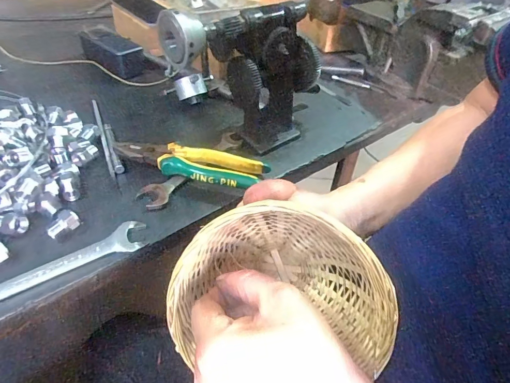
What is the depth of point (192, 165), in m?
0.41
